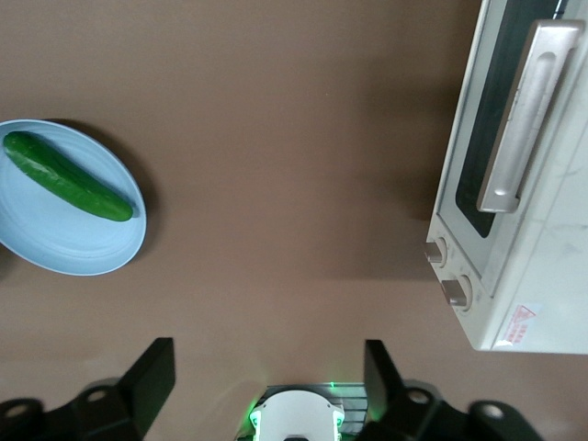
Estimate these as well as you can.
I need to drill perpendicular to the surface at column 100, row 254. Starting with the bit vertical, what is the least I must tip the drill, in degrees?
22
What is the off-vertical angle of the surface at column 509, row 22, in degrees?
6
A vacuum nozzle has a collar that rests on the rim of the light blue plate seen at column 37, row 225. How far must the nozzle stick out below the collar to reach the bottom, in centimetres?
1.8
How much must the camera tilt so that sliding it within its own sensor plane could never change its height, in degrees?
29
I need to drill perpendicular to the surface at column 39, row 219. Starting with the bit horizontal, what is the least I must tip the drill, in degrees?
87
